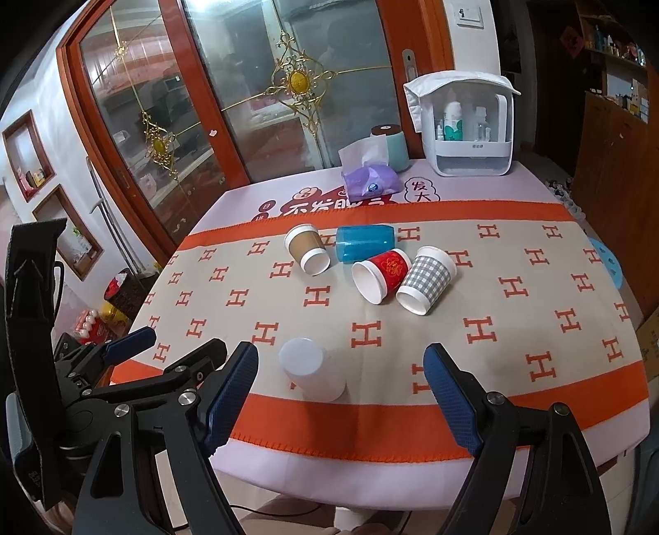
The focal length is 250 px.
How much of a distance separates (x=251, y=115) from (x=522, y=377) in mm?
1072

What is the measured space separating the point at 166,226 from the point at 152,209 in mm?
165

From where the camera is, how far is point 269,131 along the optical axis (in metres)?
0.804

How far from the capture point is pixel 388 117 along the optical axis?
74.2 centimetres

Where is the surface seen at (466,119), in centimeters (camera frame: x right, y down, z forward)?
(35.6, -46.2, 53.6)

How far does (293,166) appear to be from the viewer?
3.020 feet

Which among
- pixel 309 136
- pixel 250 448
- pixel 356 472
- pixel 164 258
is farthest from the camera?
pixel 164 258

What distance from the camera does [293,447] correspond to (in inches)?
11.59

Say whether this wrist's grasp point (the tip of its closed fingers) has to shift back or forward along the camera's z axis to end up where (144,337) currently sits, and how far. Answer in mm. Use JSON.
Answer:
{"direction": "forward", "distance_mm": 49}

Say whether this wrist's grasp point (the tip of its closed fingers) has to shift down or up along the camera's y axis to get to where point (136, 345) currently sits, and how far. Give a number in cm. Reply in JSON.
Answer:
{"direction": "down", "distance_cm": 1.9}

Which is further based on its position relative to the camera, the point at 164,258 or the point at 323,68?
the point at 164,258

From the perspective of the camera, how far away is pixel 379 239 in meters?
0.456

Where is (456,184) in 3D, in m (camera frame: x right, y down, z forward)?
(0.334, -0.280, 0.630)

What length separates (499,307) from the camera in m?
0.364

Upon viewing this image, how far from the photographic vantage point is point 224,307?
50.3cm

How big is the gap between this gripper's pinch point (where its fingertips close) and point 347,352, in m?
0.262

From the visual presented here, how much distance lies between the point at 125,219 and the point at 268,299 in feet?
4.376

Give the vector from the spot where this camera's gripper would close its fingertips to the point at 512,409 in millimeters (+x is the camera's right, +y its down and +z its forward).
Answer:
(63, 11, -60)

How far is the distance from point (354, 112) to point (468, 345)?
0.811 m

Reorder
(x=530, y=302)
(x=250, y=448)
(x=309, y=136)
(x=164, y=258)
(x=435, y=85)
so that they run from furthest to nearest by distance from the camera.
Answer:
(x=164, y=258) → (x=309, y=136) → (x=435, y=85) → (x=530, y=302) → (x=250, y=448)

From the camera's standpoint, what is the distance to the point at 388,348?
0.370 m

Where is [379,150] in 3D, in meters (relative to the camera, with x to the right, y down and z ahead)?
(0.105, -0.351, 0.596)

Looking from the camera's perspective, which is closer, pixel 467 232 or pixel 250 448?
pixel 250 448

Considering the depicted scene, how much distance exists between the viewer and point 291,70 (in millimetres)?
613

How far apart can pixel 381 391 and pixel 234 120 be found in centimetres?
99.9

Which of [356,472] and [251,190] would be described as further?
[251,190]

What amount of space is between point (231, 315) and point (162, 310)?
0.843ft
